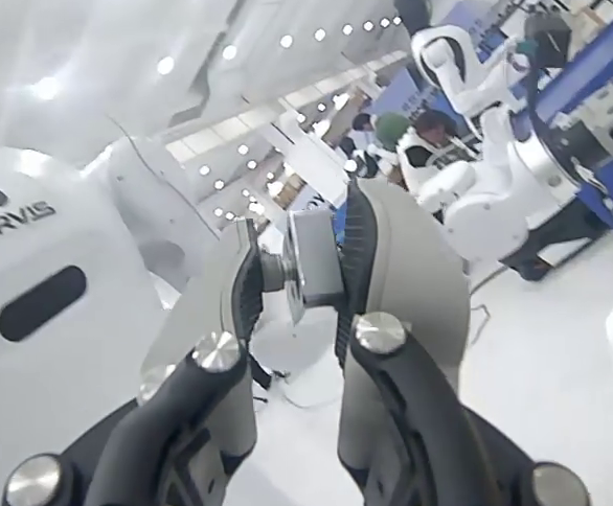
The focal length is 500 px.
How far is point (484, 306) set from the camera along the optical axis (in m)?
2.832

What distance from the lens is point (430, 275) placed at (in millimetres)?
105

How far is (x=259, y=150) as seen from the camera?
6275 mm

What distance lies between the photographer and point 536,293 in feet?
8.345

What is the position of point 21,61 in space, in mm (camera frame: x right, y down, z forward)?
(-2302, -1591, 3886)

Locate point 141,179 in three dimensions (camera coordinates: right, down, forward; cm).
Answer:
(-16.6, -8.0, 52.1)

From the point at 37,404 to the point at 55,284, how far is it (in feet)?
0.248

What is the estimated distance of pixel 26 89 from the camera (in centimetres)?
412.9

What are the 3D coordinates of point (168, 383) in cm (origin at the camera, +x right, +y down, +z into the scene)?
(-2.2, 2.1, 8.5)

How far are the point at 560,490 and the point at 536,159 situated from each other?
47.2 centimetres

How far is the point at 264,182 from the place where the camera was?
6235 millimetres

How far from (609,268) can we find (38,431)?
2447 millimetres

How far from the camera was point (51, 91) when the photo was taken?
14.322 ft

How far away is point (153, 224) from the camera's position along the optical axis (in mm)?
537

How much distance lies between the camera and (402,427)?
0.080 metres
